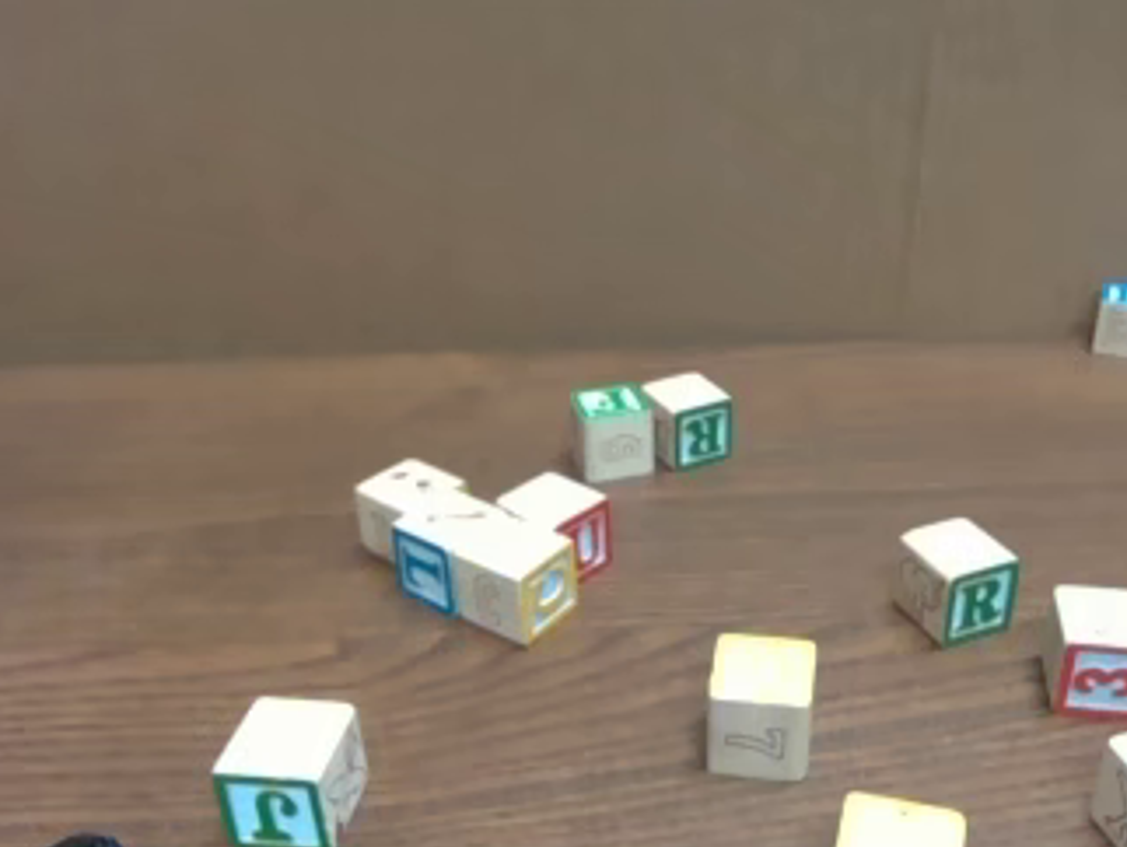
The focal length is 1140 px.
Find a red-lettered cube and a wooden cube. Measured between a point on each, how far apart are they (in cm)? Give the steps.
Red-lettered cube: pixel (551, 502), depth ≈ 41.9 cm
Wooden cube: pixel (295, 764), depth ≈ 30.1 cm
Offset in the image plane ≈ 8.7 cm
Depth offset = 41.9 - 30.1 = 11.8 cm
Distance = sqrt(offset in the image plane^2 + depth offset^2) = sqrt(8.7^2 + 11.8^2) = 14.7 cm
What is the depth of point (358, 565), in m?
0.437
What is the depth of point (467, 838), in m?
0.319
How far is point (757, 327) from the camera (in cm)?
63.3
